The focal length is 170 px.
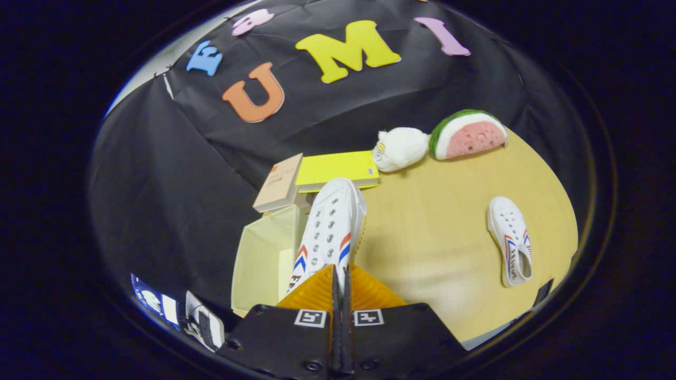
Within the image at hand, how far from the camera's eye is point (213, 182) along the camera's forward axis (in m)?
0.795

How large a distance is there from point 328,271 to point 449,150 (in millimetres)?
499

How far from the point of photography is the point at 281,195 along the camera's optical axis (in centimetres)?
52.8

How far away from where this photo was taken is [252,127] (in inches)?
29.67

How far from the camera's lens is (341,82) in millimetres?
563

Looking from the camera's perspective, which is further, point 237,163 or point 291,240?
point 237,163

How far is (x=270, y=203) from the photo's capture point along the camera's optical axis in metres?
0.538

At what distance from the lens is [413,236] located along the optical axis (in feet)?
1.187

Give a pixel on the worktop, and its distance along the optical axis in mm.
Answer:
(438, 227), 345 mm

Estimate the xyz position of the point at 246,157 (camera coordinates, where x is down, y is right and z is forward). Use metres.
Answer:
(-0.251, -0.584, 0.890)

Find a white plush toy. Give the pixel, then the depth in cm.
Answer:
(399, 149), 47.2 cm

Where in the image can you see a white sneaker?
(328, 233)

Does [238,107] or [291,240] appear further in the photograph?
[238,107]

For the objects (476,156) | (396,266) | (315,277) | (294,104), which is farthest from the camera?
(294,104)

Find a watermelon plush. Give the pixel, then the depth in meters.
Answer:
[467,133], 0.365 meters

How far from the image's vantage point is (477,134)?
35.3 cm

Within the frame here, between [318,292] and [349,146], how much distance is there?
0.774m

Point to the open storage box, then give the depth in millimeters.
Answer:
(264, 259), 428 millimeters

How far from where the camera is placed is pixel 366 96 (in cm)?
60.2

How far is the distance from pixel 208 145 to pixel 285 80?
66.6 centimetres

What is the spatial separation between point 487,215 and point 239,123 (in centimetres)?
113.1

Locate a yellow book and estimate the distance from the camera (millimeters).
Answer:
(338, 167), 566 millimeters

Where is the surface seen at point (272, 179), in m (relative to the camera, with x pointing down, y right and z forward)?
(-0.063, -0.278, 0.629)
